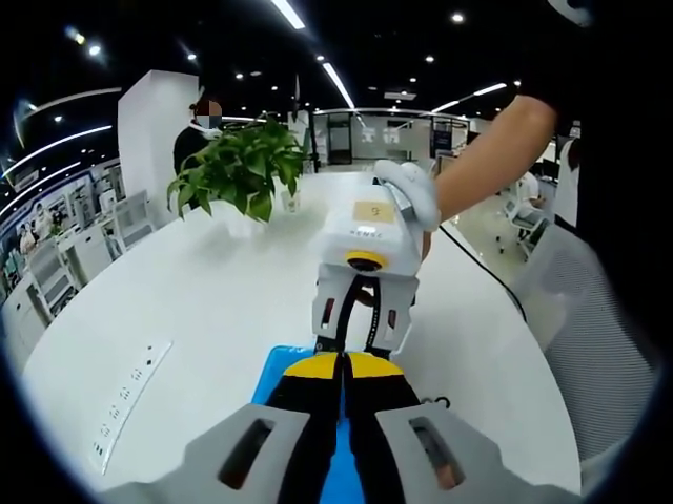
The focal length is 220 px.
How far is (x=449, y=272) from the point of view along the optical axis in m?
0.411

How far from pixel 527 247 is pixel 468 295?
2358mm

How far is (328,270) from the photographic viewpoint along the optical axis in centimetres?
19.2

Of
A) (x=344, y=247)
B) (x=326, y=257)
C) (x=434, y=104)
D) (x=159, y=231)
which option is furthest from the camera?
(x=434, y=104)

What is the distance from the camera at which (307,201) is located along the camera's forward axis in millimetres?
934

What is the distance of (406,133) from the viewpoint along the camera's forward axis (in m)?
5.255

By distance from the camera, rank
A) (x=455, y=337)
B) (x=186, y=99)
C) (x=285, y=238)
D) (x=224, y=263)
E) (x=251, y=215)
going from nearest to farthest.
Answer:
(x=455, y=337)
(x=224, y=263)
(x=251, y=215)
(x=285, y=238)
(x=186, y=99)

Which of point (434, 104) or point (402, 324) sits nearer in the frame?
point (402, 324)

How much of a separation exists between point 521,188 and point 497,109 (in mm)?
4654

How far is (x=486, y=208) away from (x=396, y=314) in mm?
4310

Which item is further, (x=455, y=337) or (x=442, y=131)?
(x=442, y=131)

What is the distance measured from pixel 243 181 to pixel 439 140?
20.445ft

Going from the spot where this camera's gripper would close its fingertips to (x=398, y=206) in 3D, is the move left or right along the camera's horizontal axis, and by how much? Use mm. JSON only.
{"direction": "right", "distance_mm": 33}

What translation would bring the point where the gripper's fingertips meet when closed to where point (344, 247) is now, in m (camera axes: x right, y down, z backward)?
(-0.001, -0.062, -0.020)

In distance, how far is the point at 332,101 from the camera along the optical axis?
4.883 meters

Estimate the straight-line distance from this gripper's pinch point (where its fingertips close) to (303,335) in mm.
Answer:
197

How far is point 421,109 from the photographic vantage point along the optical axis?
16.622 ft

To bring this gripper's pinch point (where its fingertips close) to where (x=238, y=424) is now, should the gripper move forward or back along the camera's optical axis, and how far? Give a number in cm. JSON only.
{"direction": "back", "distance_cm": 7.2}

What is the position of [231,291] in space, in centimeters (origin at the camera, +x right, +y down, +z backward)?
(-20.9, 7.4, -38.5)

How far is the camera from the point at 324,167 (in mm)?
5662

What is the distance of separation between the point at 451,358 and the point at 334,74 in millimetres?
4867

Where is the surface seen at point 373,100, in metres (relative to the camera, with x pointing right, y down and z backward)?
(0.874, -4.046, -4.840)

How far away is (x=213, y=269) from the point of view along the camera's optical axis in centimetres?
45.6

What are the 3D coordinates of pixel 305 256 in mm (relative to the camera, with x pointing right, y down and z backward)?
(-80, 9, -496)

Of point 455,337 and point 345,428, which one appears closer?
point 345,428

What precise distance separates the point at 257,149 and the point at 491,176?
1.519 ft

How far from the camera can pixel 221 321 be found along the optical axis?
1.023 ft
